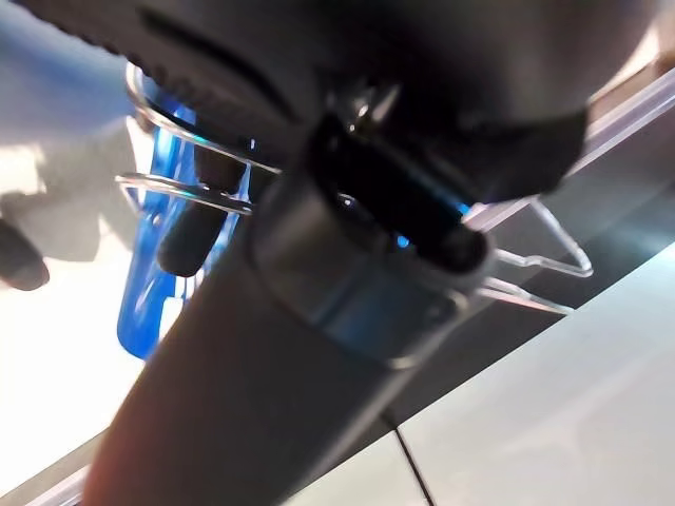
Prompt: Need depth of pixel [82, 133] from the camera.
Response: Roughly 14.6 in.

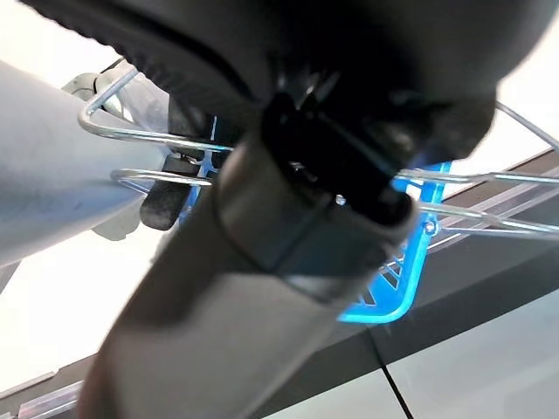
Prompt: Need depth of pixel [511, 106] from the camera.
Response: Roughly 20.5 in.

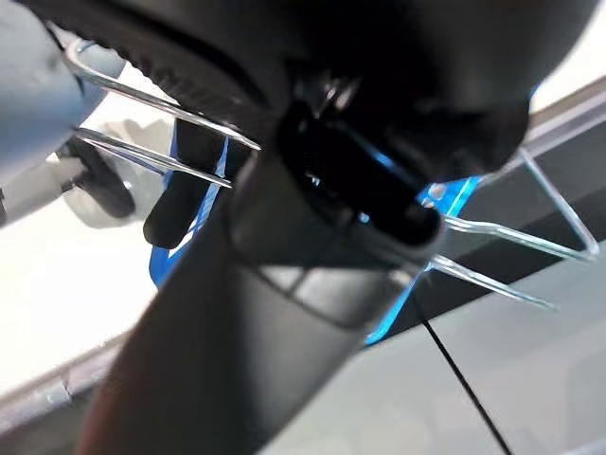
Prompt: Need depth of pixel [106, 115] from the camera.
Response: Roughly 18.9 in.

